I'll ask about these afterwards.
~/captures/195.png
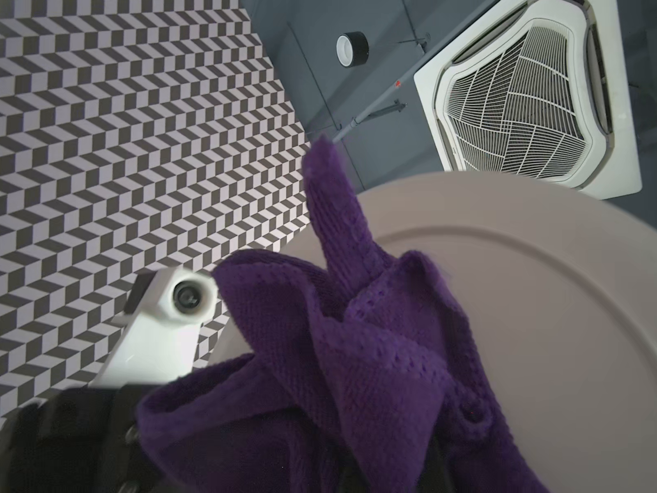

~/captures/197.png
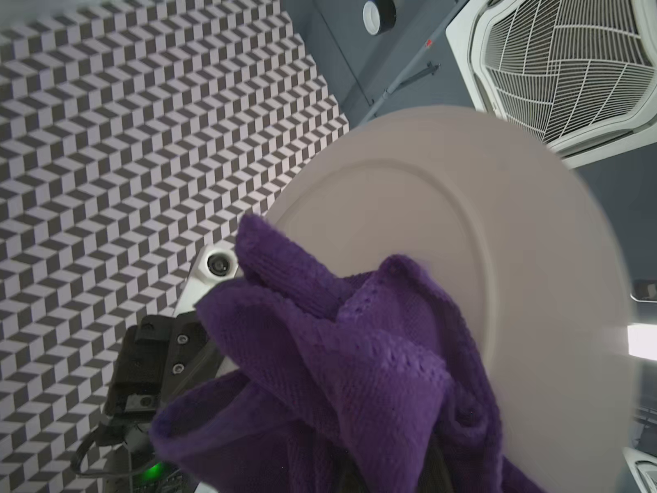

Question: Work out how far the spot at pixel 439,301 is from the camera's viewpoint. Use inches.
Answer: 3.1

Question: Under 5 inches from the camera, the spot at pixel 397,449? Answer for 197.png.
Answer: Yes.

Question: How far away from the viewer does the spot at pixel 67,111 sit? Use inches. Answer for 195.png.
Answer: 21.5

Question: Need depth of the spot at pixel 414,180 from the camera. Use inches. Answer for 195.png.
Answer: 4.5

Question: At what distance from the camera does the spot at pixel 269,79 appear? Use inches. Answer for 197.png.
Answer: 27.2

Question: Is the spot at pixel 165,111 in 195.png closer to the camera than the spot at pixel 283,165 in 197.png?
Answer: Yes.

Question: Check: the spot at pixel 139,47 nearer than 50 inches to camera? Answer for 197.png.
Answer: Yes.

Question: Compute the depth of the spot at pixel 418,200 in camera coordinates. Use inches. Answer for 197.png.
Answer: 4.2

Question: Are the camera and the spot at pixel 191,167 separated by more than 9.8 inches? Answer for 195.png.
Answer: Yes.

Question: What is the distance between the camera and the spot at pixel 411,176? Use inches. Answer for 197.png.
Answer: 4.3

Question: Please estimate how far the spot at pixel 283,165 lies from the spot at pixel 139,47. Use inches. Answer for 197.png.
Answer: 13.2

